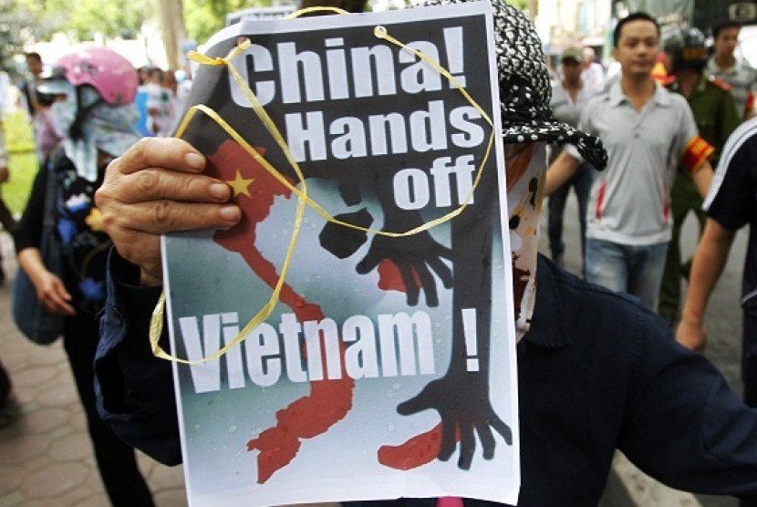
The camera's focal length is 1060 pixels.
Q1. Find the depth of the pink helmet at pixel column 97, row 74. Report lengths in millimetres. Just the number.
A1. 3027

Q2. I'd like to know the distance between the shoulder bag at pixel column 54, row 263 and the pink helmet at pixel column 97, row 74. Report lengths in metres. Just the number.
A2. 0.556

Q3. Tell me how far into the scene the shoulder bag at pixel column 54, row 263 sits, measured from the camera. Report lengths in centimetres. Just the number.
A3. 295.5

